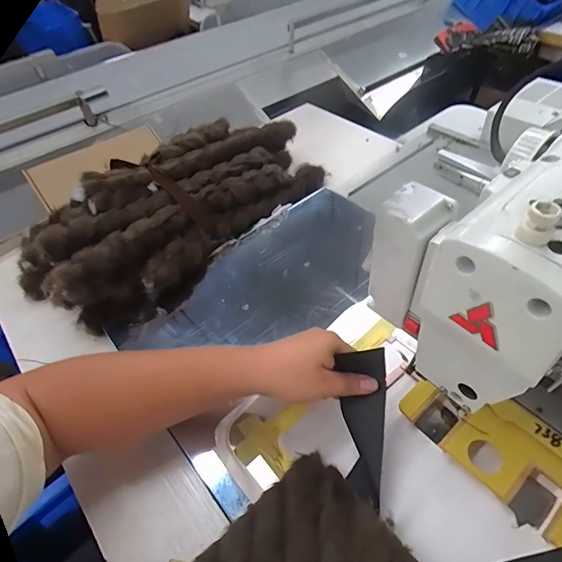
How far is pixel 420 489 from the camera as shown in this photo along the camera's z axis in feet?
1.29

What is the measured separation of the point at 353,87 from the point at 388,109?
7.23 inches

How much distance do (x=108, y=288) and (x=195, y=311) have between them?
12.4 centimetres

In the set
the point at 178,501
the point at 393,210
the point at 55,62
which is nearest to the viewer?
the point at 393,210

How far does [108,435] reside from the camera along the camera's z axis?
413 millimetres

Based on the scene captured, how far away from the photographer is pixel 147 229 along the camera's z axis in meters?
0.58

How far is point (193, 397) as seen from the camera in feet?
1.33

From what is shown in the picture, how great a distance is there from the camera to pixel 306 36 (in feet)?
4.40

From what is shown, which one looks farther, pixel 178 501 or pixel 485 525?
pixel 178 501

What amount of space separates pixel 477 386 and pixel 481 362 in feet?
0.13

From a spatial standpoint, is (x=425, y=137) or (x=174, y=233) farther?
(x=425, y=137)

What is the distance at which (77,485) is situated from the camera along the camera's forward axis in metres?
0.43

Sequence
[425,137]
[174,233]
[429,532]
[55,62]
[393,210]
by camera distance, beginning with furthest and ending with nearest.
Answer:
[55,62] → [425,137] → [174,233] → [429,532] → [393,210]

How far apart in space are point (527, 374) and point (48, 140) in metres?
1.21

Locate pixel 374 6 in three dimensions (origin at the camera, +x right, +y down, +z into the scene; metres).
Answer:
(0.362, -1.069, 1.527)

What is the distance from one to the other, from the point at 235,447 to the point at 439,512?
213 mm

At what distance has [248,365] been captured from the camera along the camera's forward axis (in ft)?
1.29

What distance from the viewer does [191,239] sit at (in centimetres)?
60.5

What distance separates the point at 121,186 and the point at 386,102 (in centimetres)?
105.8

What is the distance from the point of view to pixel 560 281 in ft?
0.76

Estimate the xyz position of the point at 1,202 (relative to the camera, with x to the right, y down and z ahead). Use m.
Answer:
(-0.750, -0.210, 1.054)

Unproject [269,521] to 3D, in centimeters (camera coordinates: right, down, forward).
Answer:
(-1.1, 22.5, 36.6)

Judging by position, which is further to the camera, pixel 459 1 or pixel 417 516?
pixel 459 1
